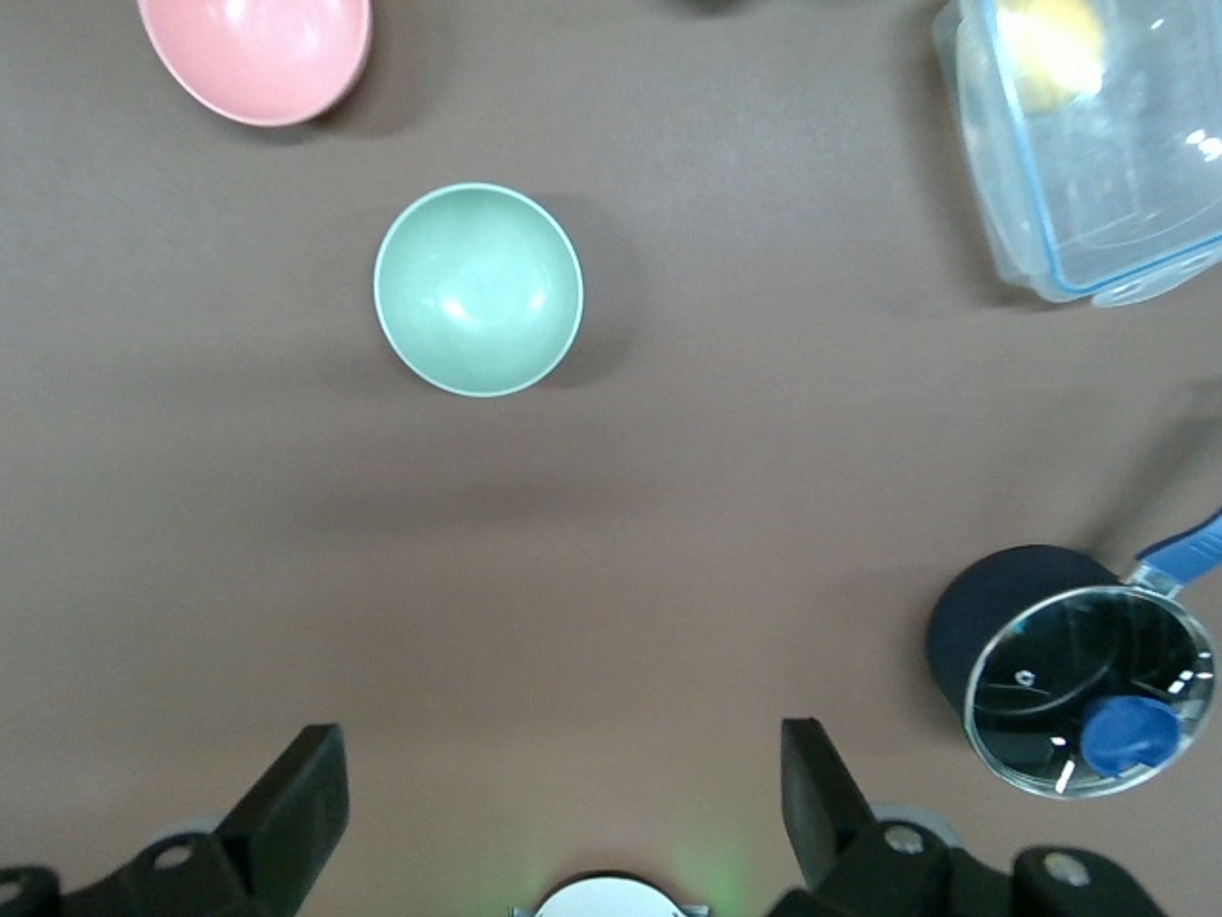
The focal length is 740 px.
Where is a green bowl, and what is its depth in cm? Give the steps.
Pixel: (478, 272)
Edge pixels: (402, 213), (555, 366)
Apparent size = sqrt((555 - 402)^2 + (366 - 213)^2) = 216 px
Physical size ≈ 13.9 cm
Depth = focal length * physical size / apparent size = 740 * 13.9 / 216 = 47.6 cm
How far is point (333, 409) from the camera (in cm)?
55.3
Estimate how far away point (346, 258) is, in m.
0.521
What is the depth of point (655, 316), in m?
0.528
